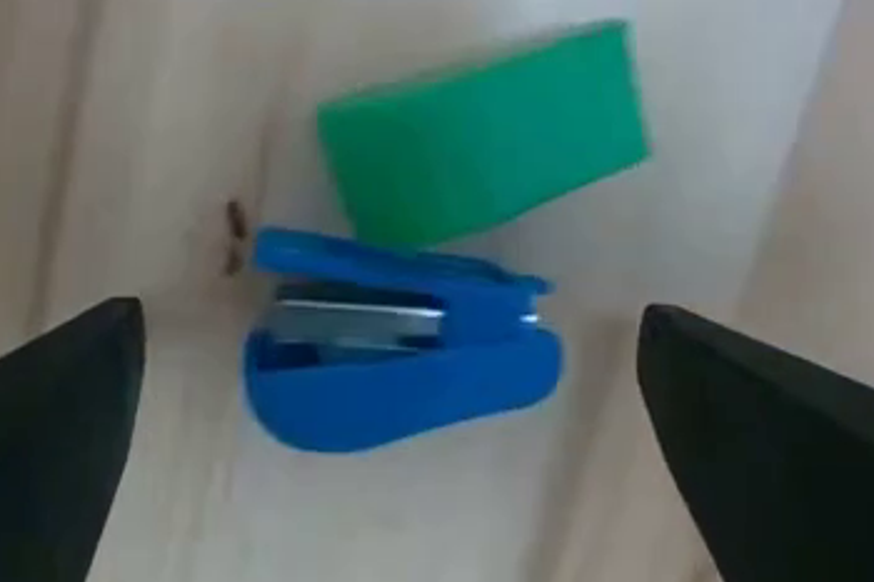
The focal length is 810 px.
what sideways move puts the gripper in line with the green block at [483, 138]? (Unit: inches)
=> Around 0.3 inches right.
how far is the small blue stapler at [398, 355] away from the gripper tips
(Unit: inches)
=> 0.5 inches from the fingertips.
Camera distance of the green block at [483, 138]? (Unit: inches)
=> It's roughly 3.6 inches from the lens.
wrist view, how much up or down to line the jaws with the green block at [483, 138]? (Unit: inches)
=> Jog 1.2 inches up.
